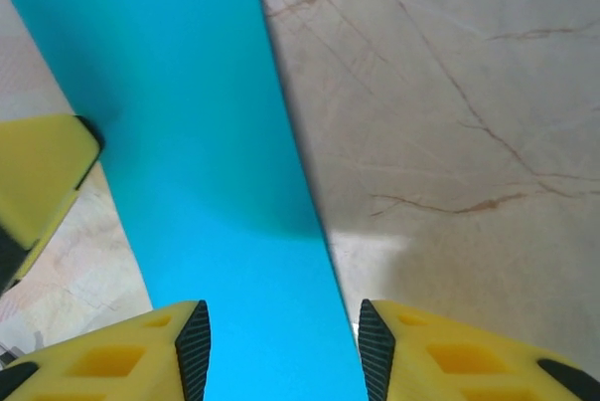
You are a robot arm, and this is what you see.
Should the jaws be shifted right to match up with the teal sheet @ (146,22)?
No.
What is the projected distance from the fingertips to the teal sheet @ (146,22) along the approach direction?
~0.049 meters.
